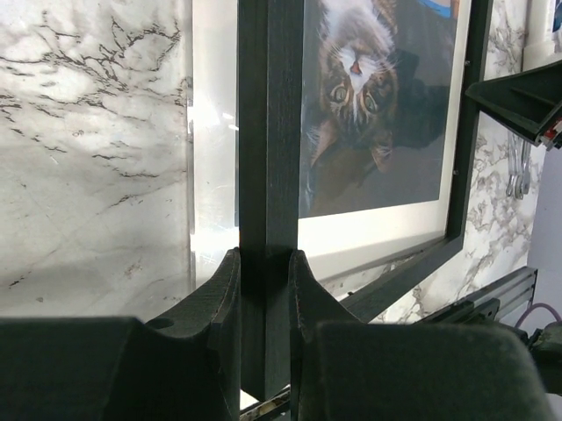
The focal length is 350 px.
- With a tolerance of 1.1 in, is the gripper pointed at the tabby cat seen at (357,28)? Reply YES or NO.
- NO
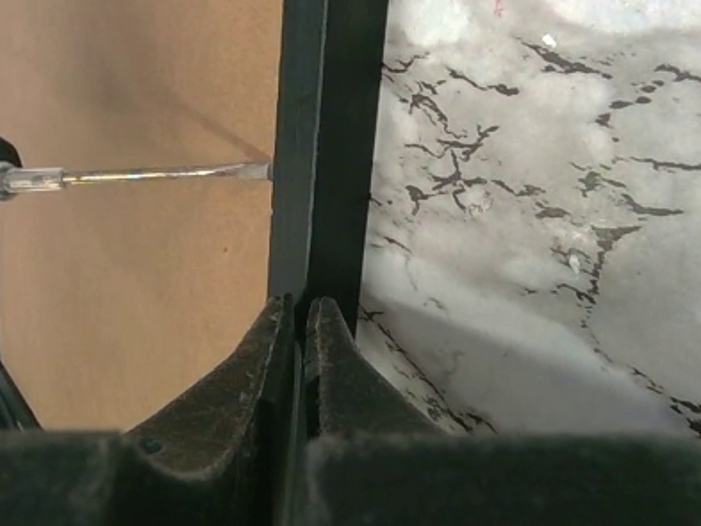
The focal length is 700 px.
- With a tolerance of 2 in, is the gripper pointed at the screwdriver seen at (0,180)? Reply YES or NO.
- NO
